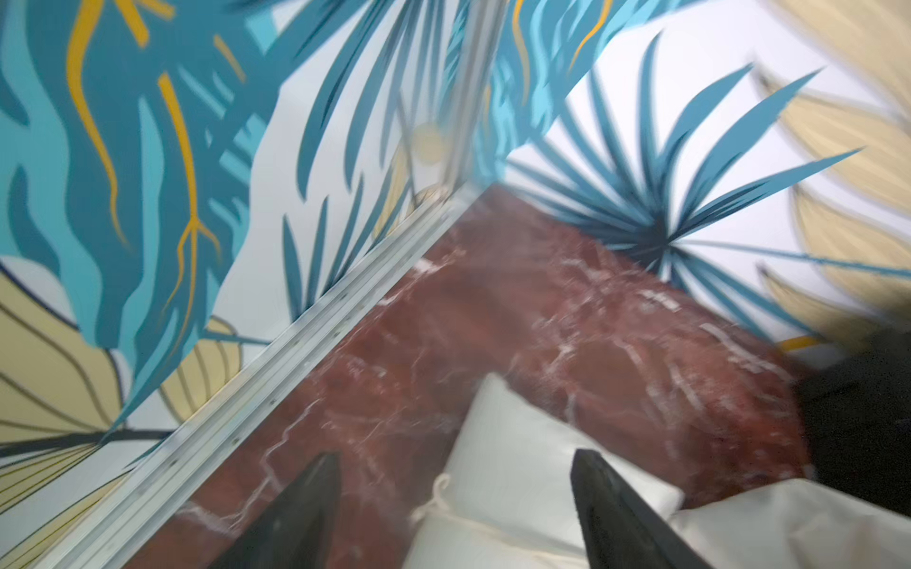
Q: The white drawstring at <438, 506>: still ahead of the fingertips after they advance 40 mm in the direction they face? Write 1 for yes and 0 for no.
A: 1
Q: How much higher or lower than the tool line is the white drawstring at <438, 506>, as seen by the wrist camera? Tell me briefly.
A: Should be 108 mm down.
Q: Where does the white drawstring at <438, 506> sit laterally compared with the fingertips? Tell me briefly.
A: 10 mm left, more or less.
